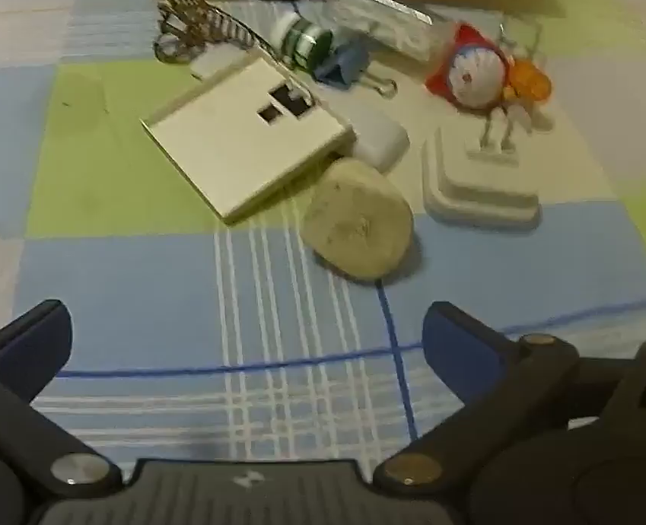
How far does the camera sit from the spot at pixel (84, 395)? Use centimeters. Round it. 23 cm
Estimate the camera's range to the spot at pixel (573, 187). Use centimeters. Round it. 33 cm
depth of the spot at pixel (397, 234)
Use centimeters. Round it. 26 cm
Which of the spot at pixel (491, 47) and the spot at pixel (242, 237) is at the greater distance from the camera? The spot at pixel (491, 47)
The spot at pixel (233, 135) and the spot at pixel (138, 30): which is further from the camera? The spot at pixel (138, 30)
Estimate the true distance between the spot at pixel (233, 135) and the spot at pixel (242, 237). Use centimeters. Round it. 6 cm
